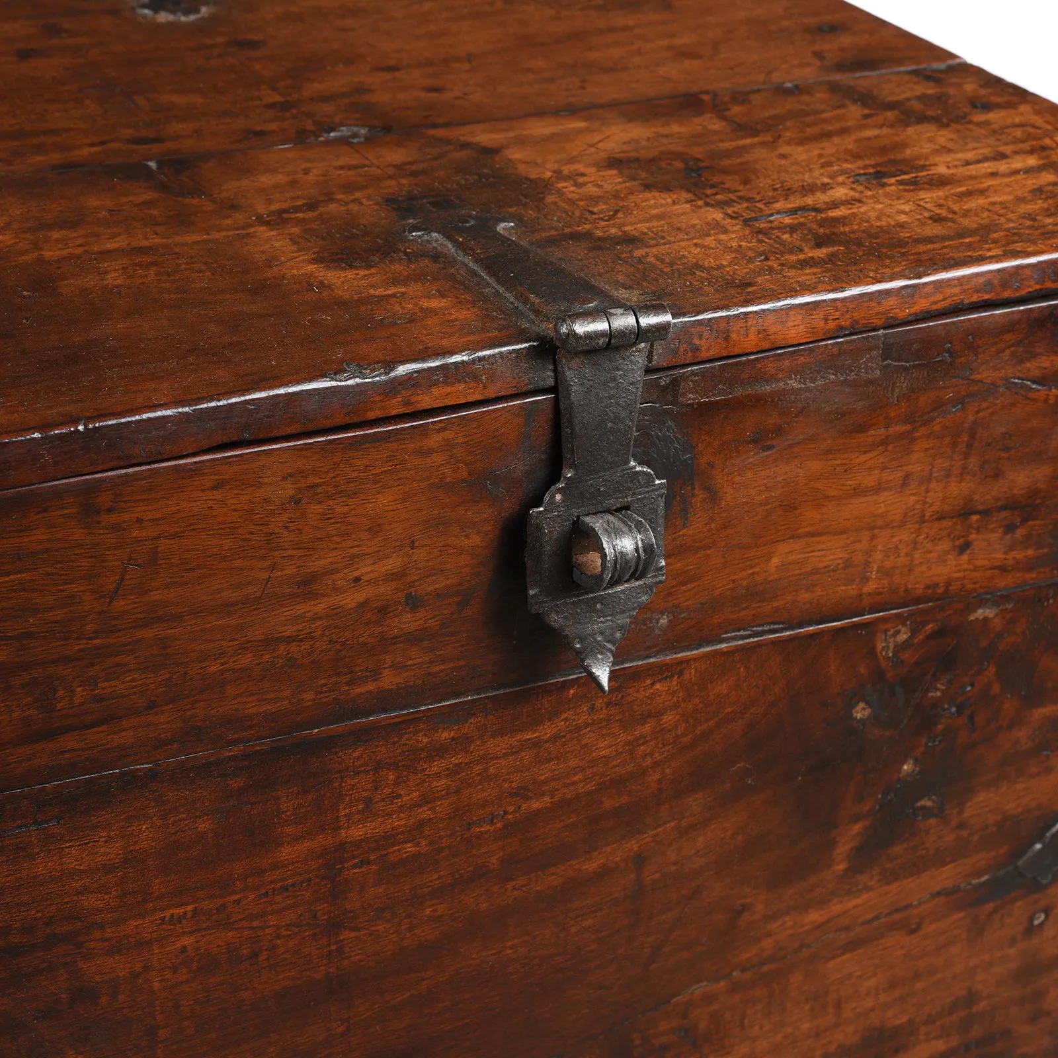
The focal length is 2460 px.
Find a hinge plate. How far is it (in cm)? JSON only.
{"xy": [592, 439], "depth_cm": 98.1}
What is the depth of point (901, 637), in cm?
111.7
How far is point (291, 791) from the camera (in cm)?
101.7
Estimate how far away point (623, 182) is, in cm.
110.9
